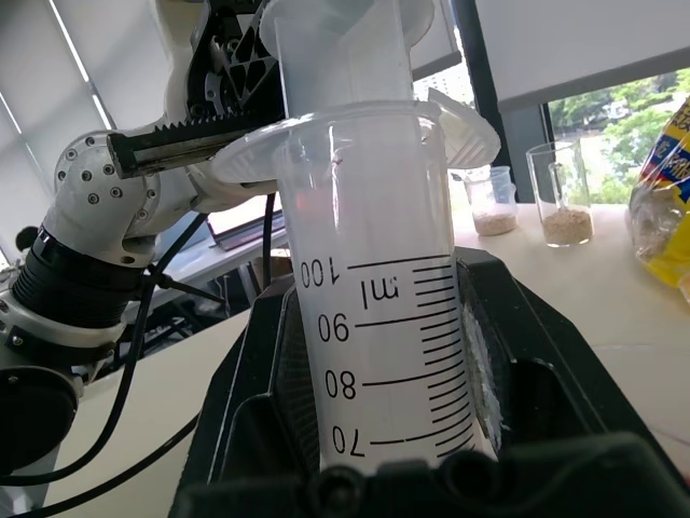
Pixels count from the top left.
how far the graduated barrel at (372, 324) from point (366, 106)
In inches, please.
1.5 in
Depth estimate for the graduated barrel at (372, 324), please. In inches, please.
3.0 in
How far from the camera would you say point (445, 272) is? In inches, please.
3.1 in
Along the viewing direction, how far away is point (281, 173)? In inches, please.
3.2 in
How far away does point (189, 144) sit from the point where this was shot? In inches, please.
4.0 in
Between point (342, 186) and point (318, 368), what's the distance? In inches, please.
1.3 in
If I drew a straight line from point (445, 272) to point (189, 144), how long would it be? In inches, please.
2.6 in
